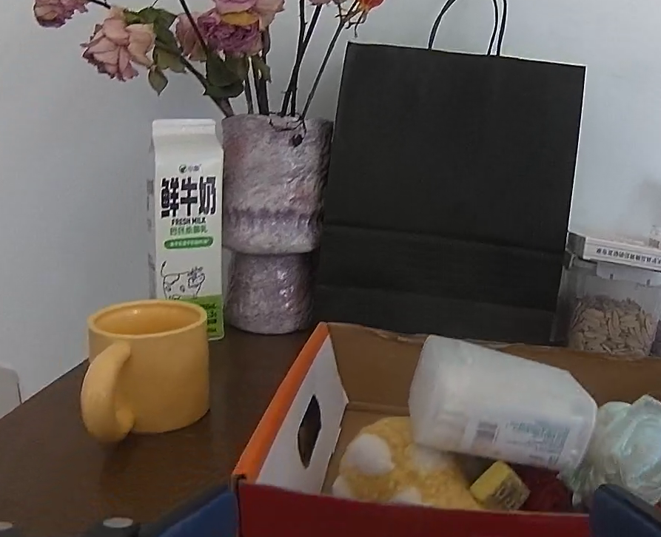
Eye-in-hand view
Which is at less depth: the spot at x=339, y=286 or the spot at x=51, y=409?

The spot at x=51, y=409.

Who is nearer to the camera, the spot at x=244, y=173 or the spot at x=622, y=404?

The spot at x=622, y=404.

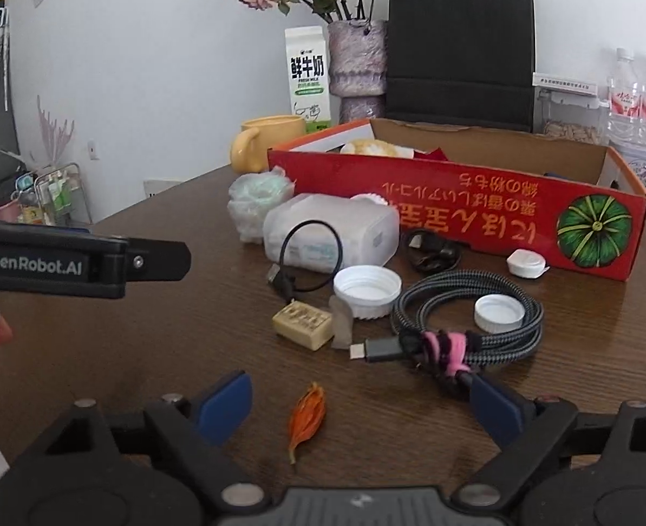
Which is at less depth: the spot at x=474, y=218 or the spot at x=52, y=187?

The spot at x=474, y=218.

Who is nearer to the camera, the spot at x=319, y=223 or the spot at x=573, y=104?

The spot at x=319, y=223.

